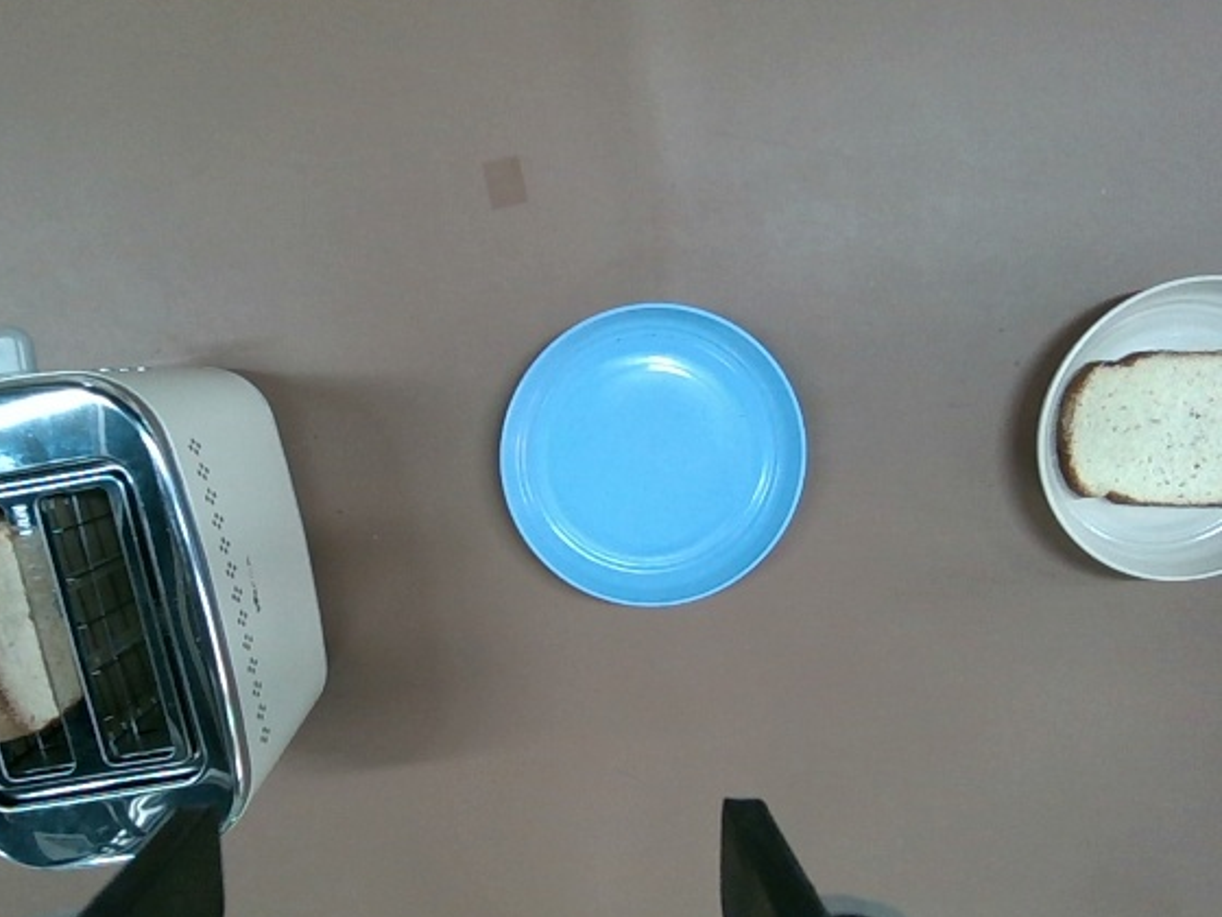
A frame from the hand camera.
Q: In a horizontally flipped, selfie-style version of this photo, is the speckled crust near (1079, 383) on the left or right?
A: left
Q: Would the speckled crust be in the half of this photo touching the neighbouring image if the neighbour went on the left?
A: no
